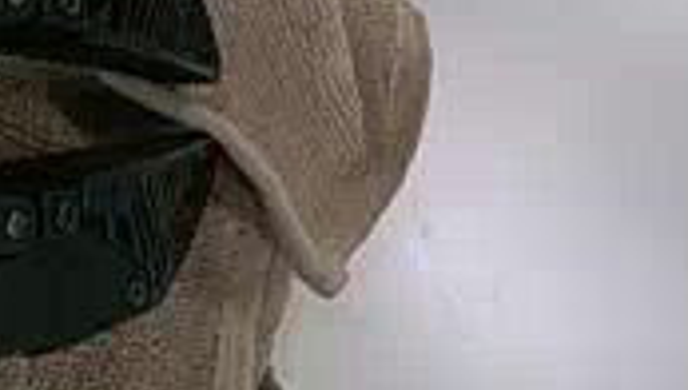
What's the camera's distance to the point at (602, 109)? No need to be exact. Say it as you would aloud. Thirty-seven centimetres.
How far off is the point at (447, 5) from whoever took this picture? No need to be exact. Say it as you would aloud. Thirty-two centimetres.
Is the camera more than 60 centimetres away from the point at (558, 109)? Answer yes or no. No.
Range to the point at (487, 212)? No need to be exact. Say it as you would aloud. Thirty-two centimetres.
Guess how far the point at (475, 348) is from the lens. No need to be exact. Say it as you would aloud. Thirty-one centimetres.
Estimate how far the point at (638, 224) lies from the point at (475, 348) in the physical scene. No need to be exact. Say it as you would aloud. Twelve centimetres.
Estimate the true distance between the point at (602, 109) and the point at (534, 129). No need to be exact. Say it as you would aloud. Five centimetres.
What's the z-distance of the point at (638, 224) from the camera? No need to be exact. Say it as you would aloud. Thirty-eight centimetres.
